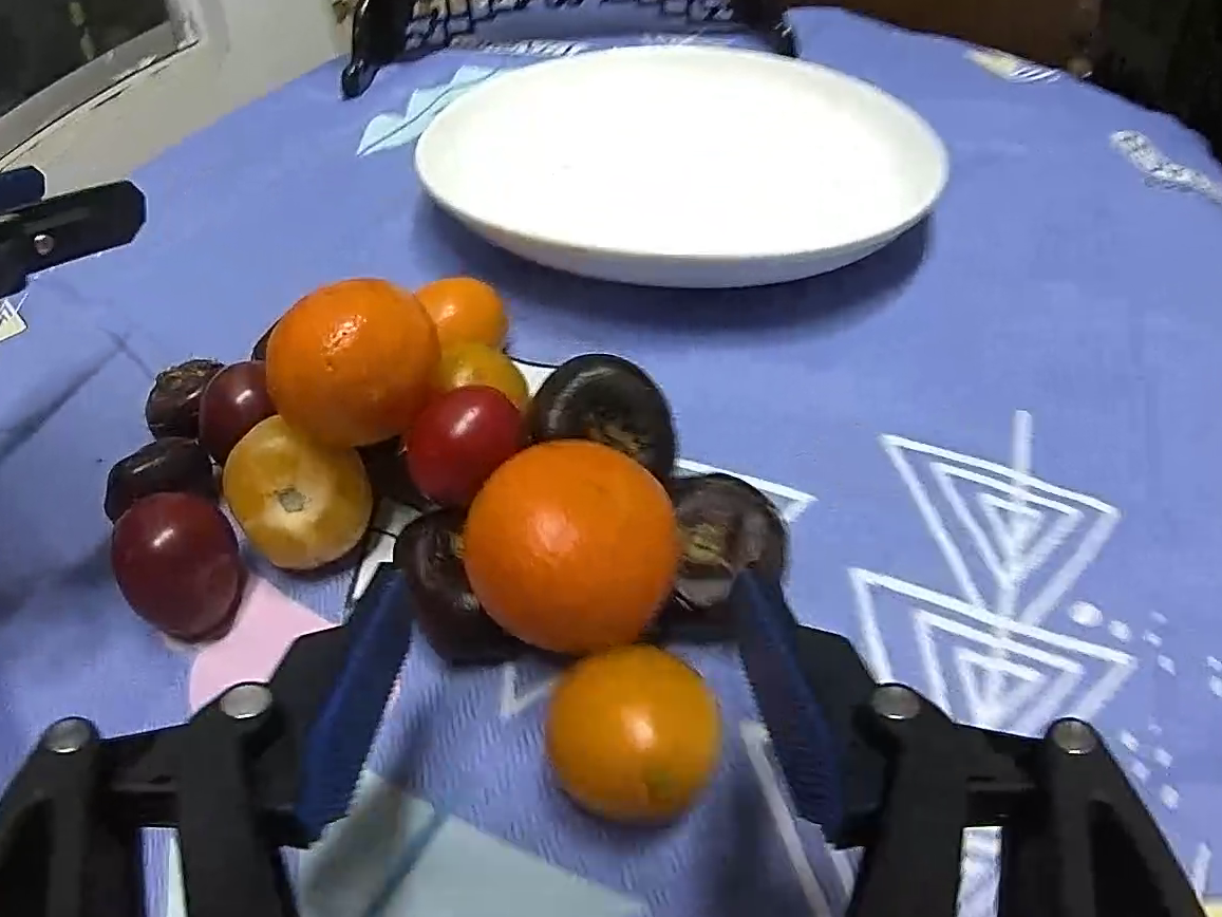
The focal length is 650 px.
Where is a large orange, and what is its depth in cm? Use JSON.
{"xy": [572, 545], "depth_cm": 11.7}
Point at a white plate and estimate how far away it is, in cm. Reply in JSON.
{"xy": [702, 168], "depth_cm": 31.0}
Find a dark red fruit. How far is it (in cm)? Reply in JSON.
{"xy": [180, 574], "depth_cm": 14.5}
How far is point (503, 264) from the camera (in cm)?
27.1
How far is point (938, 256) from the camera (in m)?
0.253
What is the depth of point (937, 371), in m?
0.206
